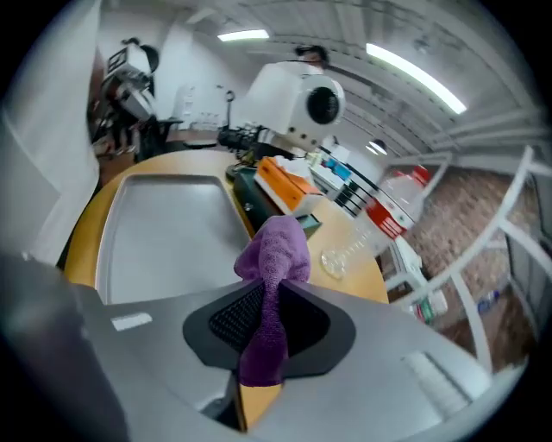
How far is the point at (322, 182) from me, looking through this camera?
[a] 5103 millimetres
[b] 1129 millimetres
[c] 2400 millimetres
[b]
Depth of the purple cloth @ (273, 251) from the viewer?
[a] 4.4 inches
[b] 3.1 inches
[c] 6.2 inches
[a]
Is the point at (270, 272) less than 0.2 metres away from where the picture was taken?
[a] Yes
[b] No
[a]
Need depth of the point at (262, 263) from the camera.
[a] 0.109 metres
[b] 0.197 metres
[a]
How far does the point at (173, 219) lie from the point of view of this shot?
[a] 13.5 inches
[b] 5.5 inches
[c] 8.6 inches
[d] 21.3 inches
[c]
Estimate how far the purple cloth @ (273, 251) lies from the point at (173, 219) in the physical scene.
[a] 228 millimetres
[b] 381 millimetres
[a]
